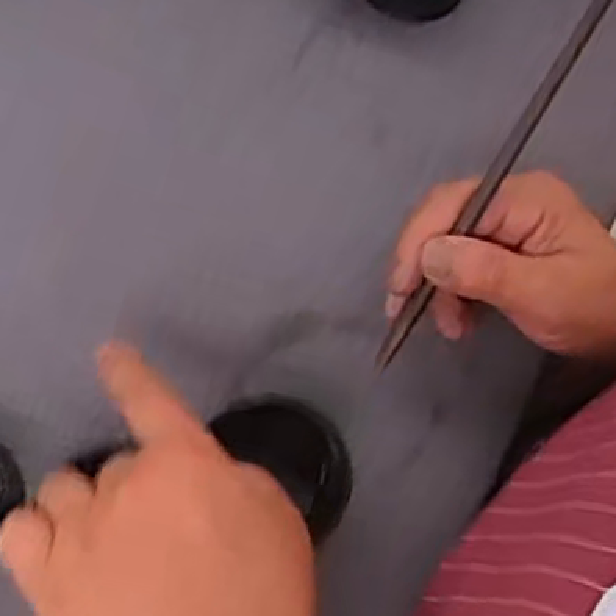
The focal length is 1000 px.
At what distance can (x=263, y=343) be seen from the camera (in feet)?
1.508

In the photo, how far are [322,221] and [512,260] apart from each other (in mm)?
128

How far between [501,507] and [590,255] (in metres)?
0.106

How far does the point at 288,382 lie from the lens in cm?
44.5

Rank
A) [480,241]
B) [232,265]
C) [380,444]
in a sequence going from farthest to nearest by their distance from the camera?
1. [232,265]
2. [380,444]
3. [480,241]

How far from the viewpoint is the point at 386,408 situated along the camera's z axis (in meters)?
0.445

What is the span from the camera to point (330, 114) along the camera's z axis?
1.650ft

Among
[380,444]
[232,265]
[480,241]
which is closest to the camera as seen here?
[480,241]

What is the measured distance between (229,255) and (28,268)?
0.095m

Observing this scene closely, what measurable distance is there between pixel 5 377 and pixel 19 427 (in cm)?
2.6

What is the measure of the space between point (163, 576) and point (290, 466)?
0.339 ft

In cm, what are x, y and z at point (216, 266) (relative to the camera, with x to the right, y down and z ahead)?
(-4.3, -2.0, 48.2)

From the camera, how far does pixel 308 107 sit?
1.651 feet

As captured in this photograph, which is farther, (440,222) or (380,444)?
(380,444)

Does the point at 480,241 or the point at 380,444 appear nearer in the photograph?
the point at 480,241

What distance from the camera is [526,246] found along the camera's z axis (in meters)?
0.397

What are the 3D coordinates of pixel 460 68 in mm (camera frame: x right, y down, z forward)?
(77, -122, 500)

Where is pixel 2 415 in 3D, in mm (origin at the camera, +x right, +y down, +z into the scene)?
(-137, 48, 460)

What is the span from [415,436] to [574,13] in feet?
0.756

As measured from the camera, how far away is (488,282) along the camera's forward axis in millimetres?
387

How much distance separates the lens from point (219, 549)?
343mm

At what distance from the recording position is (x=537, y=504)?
1.099ft
